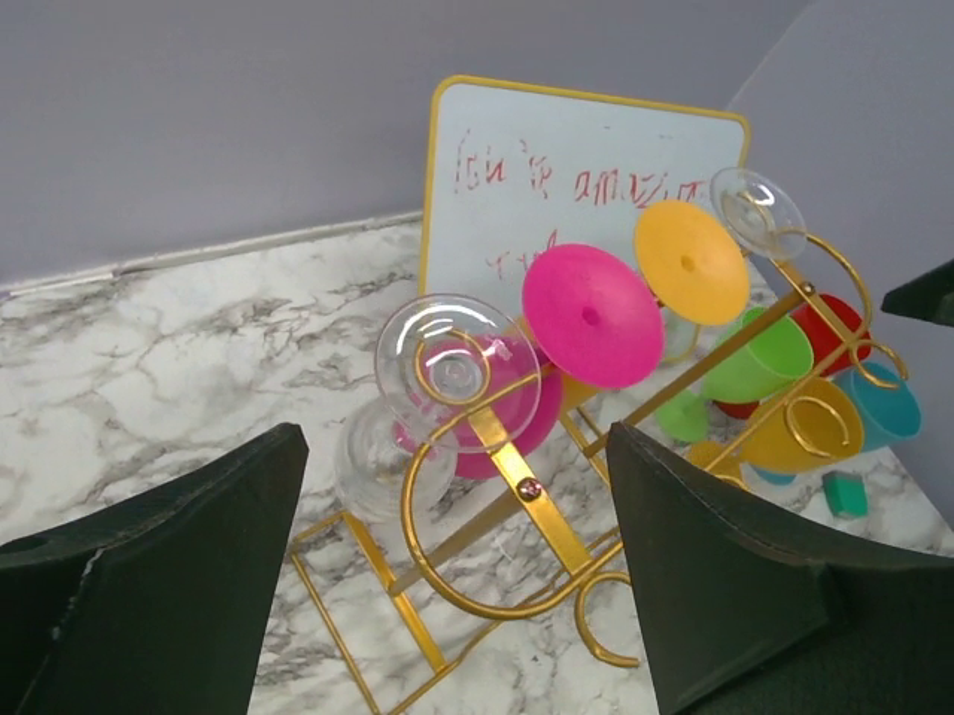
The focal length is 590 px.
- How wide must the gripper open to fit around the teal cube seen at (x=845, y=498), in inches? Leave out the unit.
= 1.8
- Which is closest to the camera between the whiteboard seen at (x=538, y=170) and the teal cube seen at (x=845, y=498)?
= whiteboard
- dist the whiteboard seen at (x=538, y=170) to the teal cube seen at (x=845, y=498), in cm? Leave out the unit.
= 53.5
